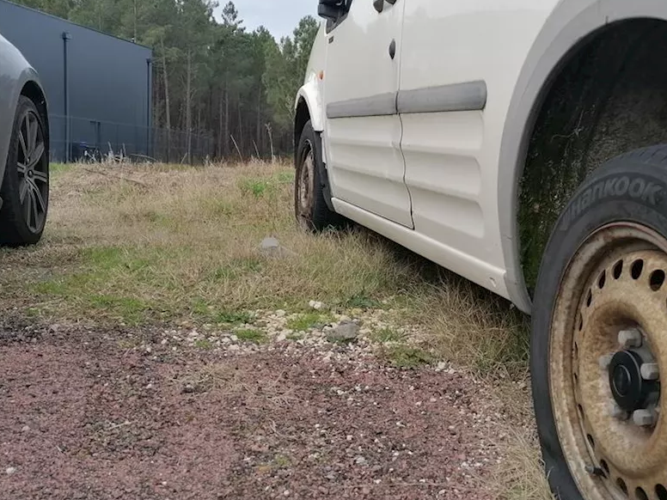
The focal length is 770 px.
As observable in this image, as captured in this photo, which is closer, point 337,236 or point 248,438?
point 248,438

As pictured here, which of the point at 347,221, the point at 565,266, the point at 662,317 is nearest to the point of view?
the point at 662,317

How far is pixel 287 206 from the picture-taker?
20.3ft

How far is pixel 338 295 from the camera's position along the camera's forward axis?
3.37m

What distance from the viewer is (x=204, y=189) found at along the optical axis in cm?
749

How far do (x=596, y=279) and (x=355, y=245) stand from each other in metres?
2.70

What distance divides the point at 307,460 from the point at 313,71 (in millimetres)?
3177

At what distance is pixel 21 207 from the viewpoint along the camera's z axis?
443cm

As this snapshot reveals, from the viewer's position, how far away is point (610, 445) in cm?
141

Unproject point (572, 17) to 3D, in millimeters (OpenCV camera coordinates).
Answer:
(492, -478, 1529)

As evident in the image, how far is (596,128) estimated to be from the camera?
1750 mm

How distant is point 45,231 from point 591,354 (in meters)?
4.62

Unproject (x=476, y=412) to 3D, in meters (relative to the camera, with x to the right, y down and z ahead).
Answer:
(0.40, 0.46, 2.16)

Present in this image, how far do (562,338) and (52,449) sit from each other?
1.26 metres

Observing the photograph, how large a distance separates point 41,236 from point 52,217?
133 cm

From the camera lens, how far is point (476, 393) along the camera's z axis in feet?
7.56

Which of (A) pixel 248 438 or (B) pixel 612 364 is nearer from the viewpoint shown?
(B) pixel 612 364

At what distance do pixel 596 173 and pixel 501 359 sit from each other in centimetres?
114

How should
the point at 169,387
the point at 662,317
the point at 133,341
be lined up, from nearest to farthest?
the point at 662,317 → the point at 169,387 → the point at 133,341

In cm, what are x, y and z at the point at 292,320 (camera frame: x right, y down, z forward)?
(-16, 28, 305)

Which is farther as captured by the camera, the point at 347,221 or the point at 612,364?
the point at 347,221

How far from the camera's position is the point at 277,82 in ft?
128

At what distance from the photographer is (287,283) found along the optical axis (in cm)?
346
